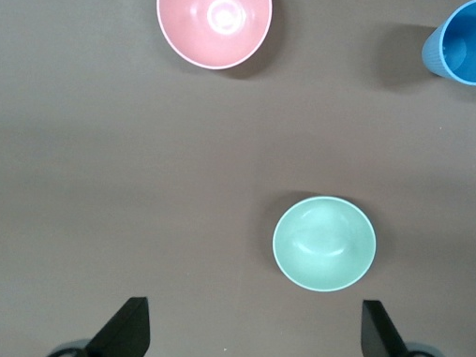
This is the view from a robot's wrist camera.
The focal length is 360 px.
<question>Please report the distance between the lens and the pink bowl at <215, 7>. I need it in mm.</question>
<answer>460 mm.</answer>
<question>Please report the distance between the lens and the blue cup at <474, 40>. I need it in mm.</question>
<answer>430 mm.</answer>
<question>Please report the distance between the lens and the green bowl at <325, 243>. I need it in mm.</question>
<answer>527 mm.</answer>
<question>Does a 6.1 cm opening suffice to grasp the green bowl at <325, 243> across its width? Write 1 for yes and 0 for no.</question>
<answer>0</answer>
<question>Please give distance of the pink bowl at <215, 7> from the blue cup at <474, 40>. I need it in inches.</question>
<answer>12.6 in.</answer>
